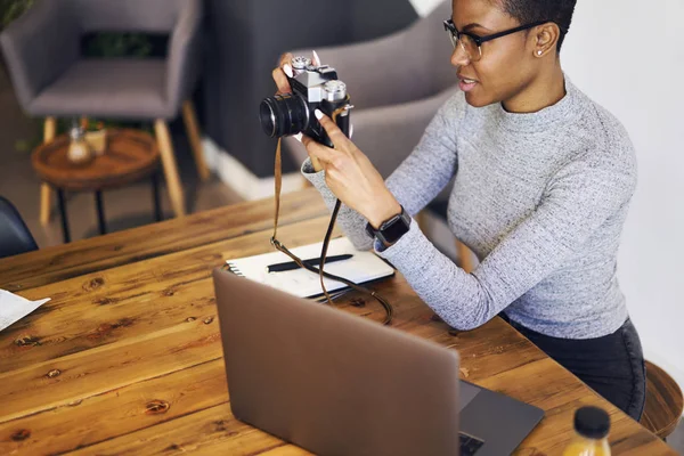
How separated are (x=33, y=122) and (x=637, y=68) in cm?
315

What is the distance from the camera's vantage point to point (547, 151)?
52.9 inches

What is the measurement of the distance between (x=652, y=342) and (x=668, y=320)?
0.09 meters

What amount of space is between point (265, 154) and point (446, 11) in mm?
954

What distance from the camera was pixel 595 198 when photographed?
4.08 feet

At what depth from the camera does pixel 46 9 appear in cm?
314

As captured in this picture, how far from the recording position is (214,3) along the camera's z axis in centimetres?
327

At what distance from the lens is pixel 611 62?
212 cm

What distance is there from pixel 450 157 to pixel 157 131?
178cm

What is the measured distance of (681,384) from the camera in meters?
2.14

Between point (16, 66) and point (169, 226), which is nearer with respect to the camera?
point (169, 226)

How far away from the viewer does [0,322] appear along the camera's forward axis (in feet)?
4.11

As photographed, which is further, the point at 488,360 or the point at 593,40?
the point at 593,40

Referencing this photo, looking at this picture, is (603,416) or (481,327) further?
(481,327)

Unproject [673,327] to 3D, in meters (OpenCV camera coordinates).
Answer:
(0.88, 0.26, 2.12)

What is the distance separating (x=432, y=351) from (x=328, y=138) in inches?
18.8

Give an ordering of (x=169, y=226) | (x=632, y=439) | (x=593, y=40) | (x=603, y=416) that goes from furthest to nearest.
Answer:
(x=593, y=40), (x=169, y=226), (x=632, y=439), (x=603, y=416)

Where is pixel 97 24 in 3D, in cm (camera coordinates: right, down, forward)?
(-103, -85, 336)

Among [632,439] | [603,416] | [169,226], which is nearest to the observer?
[603,416]

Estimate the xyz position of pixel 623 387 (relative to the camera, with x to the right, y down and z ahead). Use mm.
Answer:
(488, 276, 1390)

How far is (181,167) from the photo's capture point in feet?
12.0

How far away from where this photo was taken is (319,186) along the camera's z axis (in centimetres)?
139

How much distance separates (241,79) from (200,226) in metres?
1.70
